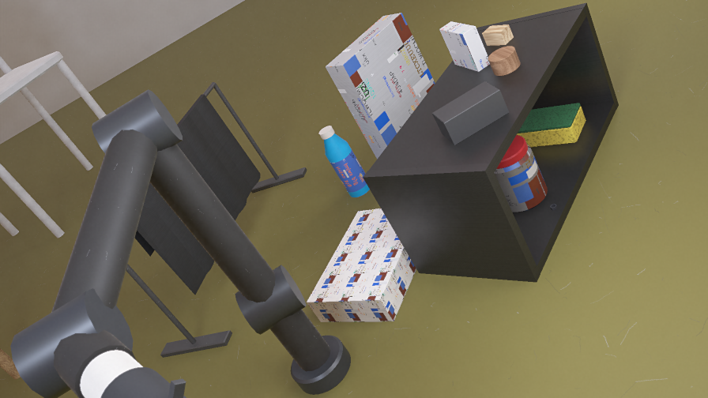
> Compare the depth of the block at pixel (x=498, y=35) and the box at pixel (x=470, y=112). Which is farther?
The block.
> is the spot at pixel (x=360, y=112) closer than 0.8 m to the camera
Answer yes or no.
No.
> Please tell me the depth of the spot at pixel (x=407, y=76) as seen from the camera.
1.32 m.
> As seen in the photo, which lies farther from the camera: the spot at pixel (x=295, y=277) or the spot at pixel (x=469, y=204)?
The spot at pixel (x=295, y=277).
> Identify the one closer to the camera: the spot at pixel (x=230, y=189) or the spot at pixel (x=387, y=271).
The spot at pixel (x=387, y=271).
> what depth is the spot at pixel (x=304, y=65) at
2.31 m.
